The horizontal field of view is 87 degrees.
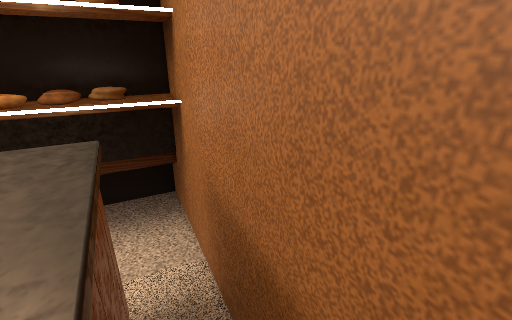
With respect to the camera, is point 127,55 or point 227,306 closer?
point 227,306

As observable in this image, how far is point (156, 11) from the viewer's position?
1.486 m

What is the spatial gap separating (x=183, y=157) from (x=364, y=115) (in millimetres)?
1658

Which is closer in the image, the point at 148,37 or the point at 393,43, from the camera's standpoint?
the point at 393,43

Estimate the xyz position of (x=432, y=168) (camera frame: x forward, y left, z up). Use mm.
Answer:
(342, -222, -11)

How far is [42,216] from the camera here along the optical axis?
61.7 cm

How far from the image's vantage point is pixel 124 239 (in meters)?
1.957

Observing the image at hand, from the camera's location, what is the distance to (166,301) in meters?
1.494

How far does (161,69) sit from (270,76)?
1502 millimetres

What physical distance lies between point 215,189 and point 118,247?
1.065 meters

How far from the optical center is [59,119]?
1.758 m

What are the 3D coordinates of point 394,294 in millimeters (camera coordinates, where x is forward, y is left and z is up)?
(429, -218, -212)

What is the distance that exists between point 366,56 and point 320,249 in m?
0.396

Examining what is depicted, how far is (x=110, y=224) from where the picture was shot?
211.6cm

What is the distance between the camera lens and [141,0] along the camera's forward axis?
172.5cm

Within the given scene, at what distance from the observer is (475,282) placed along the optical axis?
318mm

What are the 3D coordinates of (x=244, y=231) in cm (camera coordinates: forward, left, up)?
(101.8, 4.3, -26.8)

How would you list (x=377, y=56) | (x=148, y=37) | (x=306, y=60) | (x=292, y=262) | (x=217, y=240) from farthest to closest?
(x=148, y=37) > (x=217, y=240) > (x=292, y=262) > (x=306, y=60) > (x=377, y=56)

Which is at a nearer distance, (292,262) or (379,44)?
(379,44)

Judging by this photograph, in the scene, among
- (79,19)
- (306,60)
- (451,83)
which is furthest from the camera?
(79,19)

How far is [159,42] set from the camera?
185.3cm

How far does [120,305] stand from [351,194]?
107.9 centimetres

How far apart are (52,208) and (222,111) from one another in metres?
0.599
